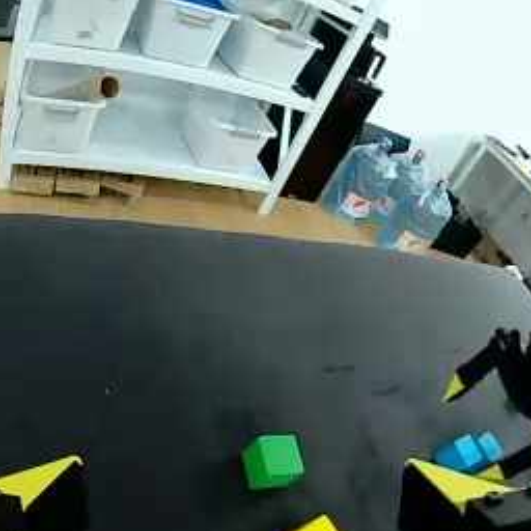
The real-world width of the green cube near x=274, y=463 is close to 39 millimeters.
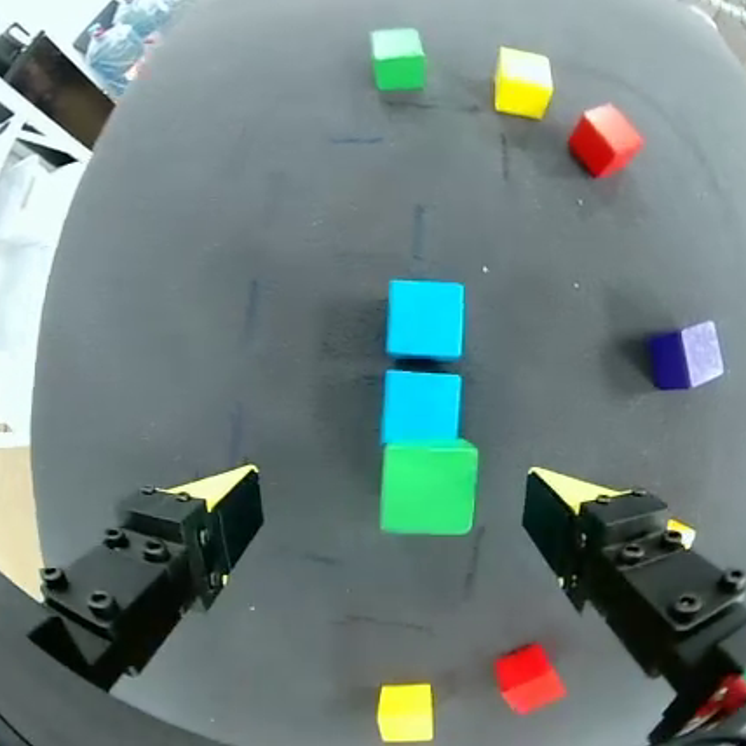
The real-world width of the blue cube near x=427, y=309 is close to 30 millimeters.
